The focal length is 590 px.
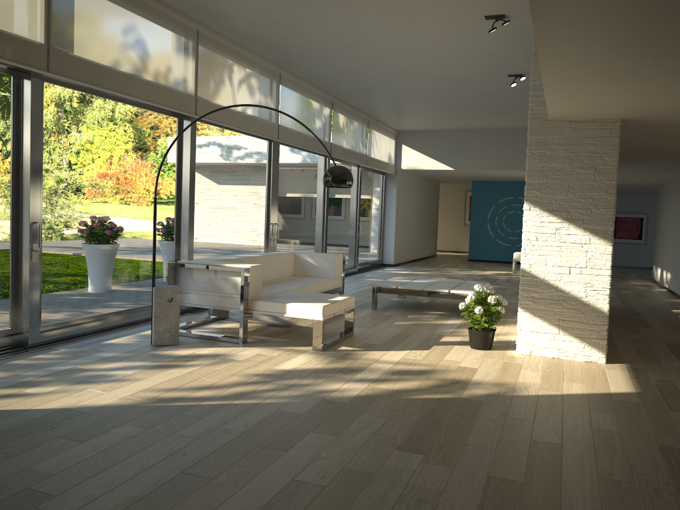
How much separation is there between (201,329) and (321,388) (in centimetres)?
208

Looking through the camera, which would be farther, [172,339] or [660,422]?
[172,339]

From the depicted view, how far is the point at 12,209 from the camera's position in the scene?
4450 millimetres

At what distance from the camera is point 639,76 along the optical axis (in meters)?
3.31

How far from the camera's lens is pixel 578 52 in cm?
289

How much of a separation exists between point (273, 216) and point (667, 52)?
18.7 ft

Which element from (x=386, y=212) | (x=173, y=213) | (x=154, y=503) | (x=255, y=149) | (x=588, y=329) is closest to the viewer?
(x=154, y=503)

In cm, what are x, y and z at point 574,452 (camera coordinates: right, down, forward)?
(114, 100, 287)

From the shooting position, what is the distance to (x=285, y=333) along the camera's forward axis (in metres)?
5.48

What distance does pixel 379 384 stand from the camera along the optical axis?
3.91 m

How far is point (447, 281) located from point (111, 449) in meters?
5.55

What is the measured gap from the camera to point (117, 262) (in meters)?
5.40

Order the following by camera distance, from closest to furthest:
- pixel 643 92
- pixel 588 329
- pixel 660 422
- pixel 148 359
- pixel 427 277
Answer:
pixel 660 422 < pixel 643 92 < pixel 148 359 < pixel 588 329 < pixel 427 277

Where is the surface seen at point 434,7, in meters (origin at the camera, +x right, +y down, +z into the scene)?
(0.87, -2.20, 5.41)

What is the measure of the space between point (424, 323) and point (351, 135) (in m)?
5.12

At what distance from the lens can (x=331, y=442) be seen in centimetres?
288

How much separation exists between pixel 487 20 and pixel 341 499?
4.88 m

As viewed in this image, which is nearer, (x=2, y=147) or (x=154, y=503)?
(x=154, y=503)

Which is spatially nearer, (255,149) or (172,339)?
(172,339)

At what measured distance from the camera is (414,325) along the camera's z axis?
6.11 meters

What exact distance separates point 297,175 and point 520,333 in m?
4.64

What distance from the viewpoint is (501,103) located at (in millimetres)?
9659

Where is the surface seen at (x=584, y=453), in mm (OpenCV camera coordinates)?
(1191, 1002, 2867)
